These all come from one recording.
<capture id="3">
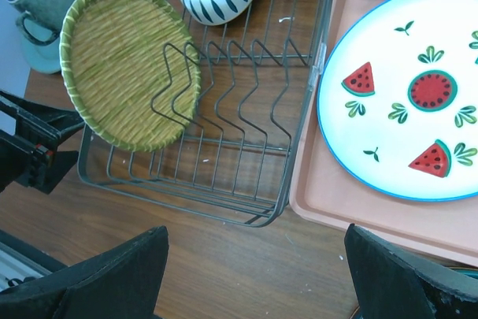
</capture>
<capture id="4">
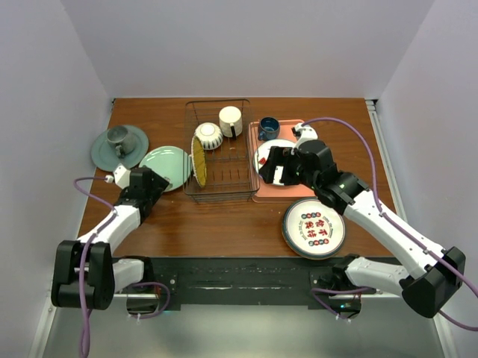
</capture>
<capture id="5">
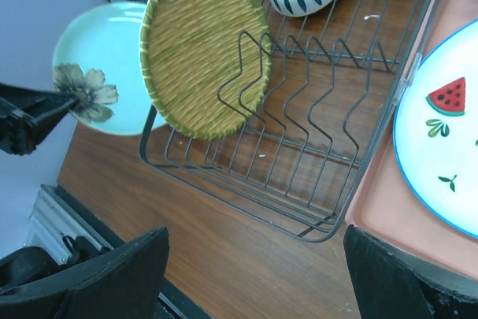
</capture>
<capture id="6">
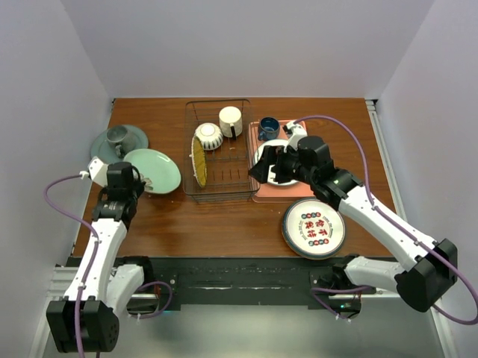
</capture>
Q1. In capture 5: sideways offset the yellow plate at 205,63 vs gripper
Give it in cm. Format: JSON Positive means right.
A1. {"right_cm": -5.8}

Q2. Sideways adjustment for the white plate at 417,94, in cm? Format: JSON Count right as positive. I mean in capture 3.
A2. {"right_cm": 15.5}

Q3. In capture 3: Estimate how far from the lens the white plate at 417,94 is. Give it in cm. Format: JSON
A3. {"value_cm": 29.6}

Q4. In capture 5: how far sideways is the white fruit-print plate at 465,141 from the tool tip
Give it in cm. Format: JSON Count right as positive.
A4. {"right_cm": 18.5}

